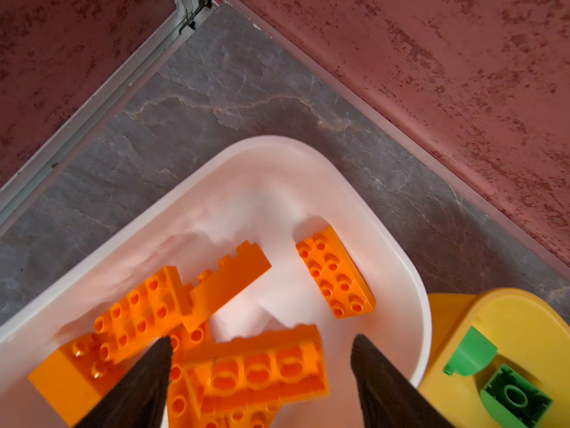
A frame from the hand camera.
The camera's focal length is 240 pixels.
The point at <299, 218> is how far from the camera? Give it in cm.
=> approx. 19.8 centimeters
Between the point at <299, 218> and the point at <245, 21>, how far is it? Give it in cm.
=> approx. 18.3 centimeters
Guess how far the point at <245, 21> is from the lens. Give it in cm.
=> approx. 22.5 centimeters
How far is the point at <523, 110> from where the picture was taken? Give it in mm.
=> approx. 204 millimeters
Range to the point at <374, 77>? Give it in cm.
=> approx. 24.7 centimeters
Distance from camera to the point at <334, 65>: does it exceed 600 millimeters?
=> no
